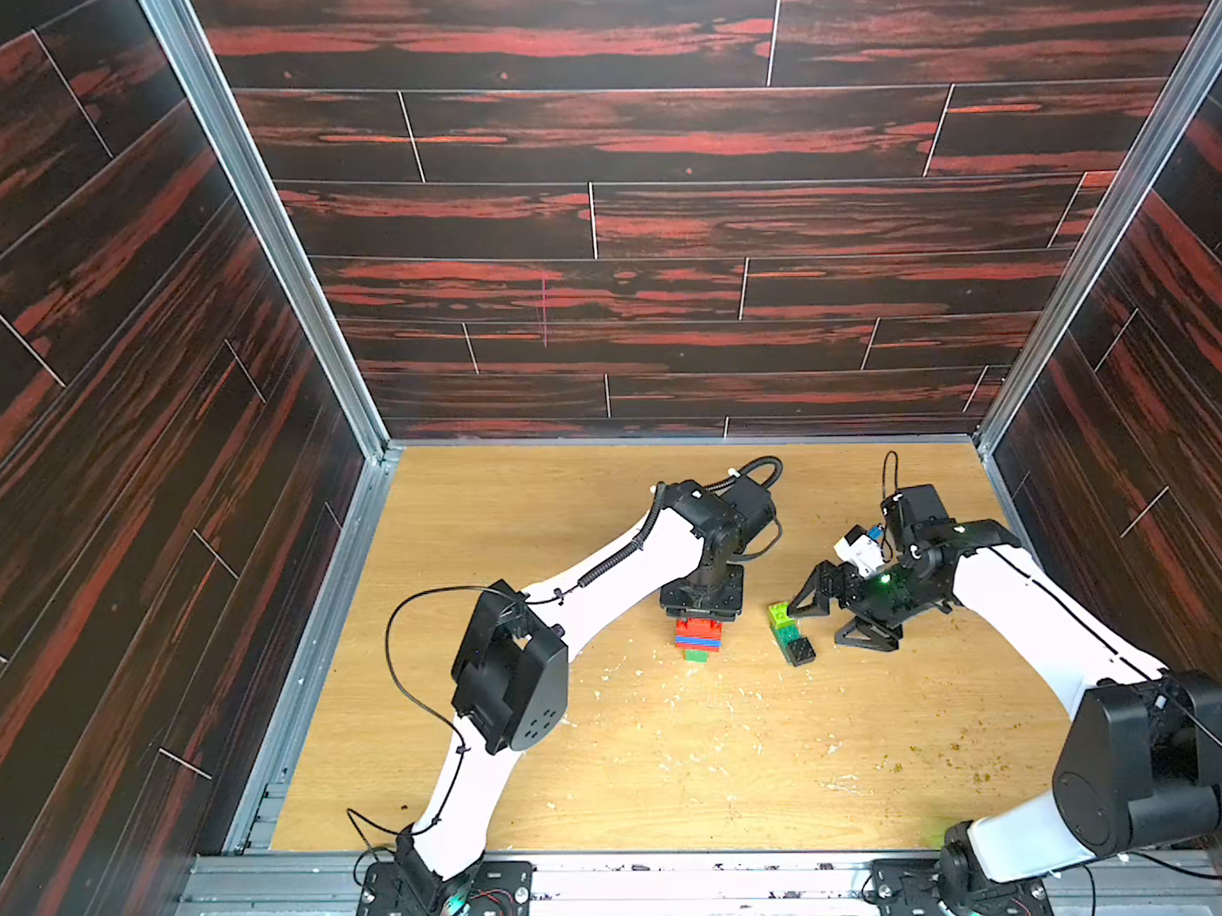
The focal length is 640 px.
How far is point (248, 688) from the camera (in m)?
0.88
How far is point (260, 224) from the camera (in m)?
0.89
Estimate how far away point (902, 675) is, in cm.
92.7
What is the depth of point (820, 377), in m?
1.13
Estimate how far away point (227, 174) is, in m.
0.84
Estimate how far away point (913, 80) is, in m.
0.77
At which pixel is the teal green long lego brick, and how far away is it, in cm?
(783, 635), 95.1 cm
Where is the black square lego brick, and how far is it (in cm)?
(801, 650), 91.3 cm
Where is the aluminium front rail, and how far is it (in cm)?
(235, 908), 74.2 cm
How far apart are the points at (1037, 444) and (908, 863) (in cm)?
72.6
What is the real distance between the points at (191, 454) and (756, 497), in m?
0.67
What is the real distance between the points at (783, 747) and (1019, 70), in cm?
89.9
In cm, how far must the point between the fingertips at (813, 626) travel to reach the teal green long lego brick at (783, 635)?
11.7
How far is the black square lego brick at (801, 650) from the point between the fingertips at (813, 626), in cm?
8.8
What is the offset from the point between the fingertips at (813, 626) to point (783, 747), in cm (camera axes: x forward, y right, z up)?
2.4, -3.4, -17.0
